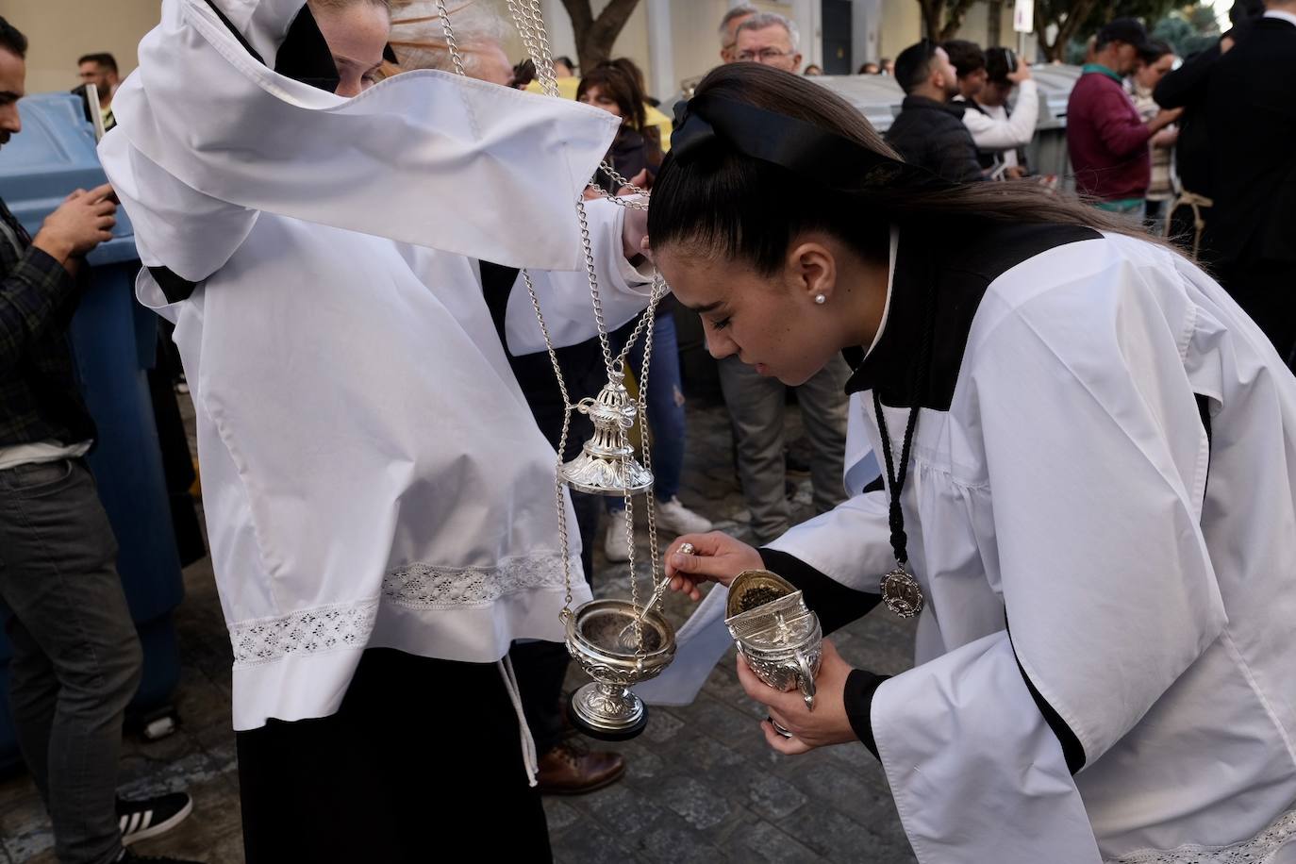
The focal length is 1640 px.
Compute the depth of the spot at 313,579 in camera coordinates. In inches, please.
Maybe 100.5 inches.
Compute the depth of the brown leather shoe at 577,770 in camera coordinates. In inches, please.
Maybe 150.5 inches.
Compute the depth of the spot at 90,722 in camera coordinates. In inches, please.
Maybe 131.4 inches.
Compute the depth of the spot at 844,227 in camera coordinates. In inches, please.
Maybe 95.4 inches.
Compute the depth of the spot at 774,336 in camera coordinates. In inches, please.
Maybe 97.5 inches.
